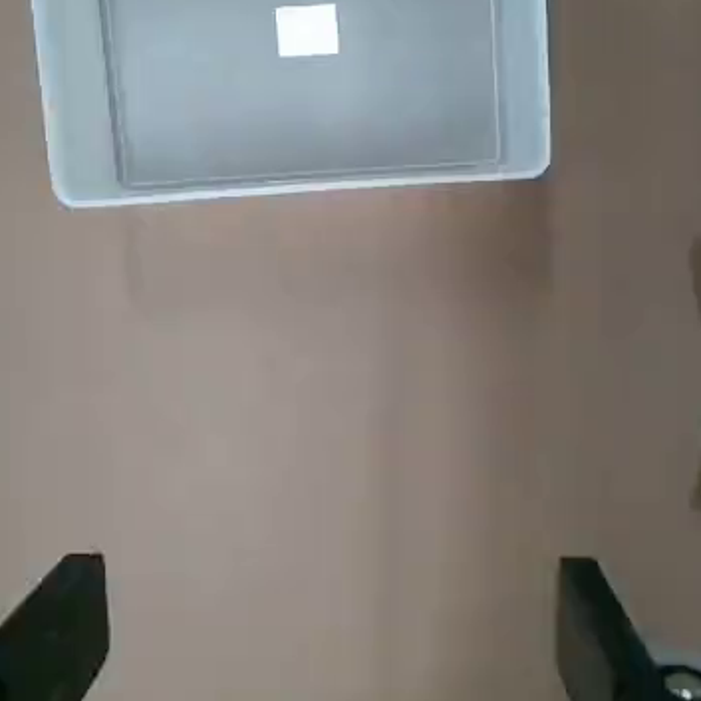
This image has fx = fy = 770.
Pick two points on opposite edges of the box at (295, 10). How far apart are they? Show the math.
Actual size ≈ 32.9 cm
Edges: (34, 19), (544, 3)
Size in the image = √((544 - 34)² + (19 - 3)²) = 510 px
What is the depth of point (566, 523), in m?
0.636
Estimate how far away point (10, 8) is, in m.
0.571
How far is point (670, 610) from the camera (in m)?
0.648
